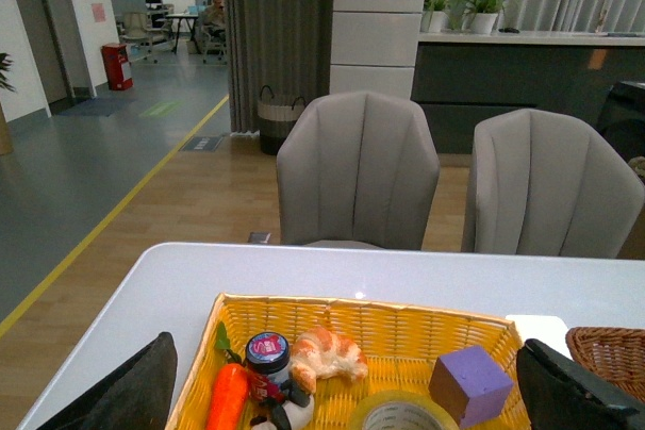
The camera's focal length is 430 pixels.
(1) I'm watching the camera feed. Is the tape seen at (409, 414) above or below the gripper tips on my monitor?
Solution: below
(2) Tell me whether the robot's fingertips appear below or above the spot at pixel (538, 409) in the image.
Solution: above
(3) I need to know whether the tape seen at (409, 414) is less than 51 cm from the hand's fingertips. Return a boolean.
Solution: true
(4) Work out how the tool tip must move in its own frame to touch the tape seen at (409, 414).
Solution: right by 9.8 cm, down by 27.9 cm, forward by 21.5 cm
